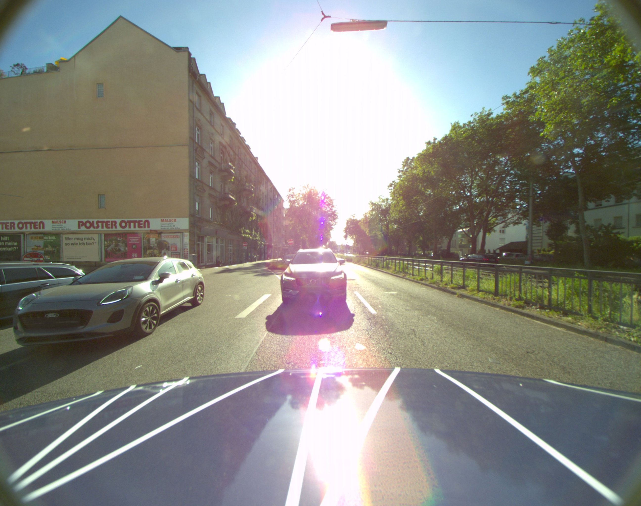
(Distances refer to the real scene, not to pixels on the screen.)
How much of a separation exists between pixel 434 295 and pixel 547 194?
29386 millimetres

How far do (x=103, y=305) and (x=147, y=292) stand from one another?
29.8 inches

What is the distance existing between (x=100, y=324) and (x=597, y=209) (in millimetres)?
54675

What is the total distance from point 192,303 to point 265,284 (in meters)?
5.44

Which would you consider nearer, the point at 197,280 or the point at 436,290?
the point at 197,280

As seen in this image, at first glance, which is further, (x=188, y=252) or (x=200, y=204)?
(x=200, y=204)

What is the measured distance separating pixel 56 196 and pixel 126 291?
27.4m

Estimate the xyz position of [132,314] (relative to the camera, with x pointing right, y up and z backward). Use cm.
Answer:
(-343, -108, -408)

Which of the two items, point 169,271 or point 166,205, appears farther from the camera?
point 166,205

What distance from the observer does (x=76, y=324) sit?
3.65 m

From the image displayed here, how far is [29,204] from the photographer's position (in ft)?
69.9

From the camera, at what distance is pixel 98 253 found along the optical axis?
20.5 m

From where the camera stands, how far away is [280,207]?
62.7 meters

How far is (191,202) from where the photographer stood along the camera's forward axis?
791 inches

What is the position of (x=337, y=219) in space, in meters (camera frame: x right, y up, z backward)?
(4.33, 10.13, -62.50)

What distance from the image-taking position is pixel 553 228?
25618mm

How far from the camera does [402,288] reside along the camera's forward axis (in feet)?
31.8

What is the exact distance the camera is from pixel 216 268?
23.7 metres

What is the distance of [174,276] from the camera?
5.85 m

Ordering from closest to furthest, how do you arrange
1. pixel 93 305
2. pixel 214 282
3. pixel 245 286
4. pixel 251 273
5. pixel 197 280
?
pixel 93 305
pixel 197 280
pixel 245 286
pixel 214 282
pixel 251 273

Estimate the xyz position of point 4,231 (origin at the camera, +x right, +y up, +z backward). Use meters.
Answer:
(-30.54, 2.35, -21.64)

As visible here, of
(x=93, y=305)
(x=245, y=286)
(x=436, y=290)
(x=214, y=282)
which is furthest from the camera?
(x=214, y=282)

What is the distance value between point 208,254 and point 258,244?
16746 millimetres
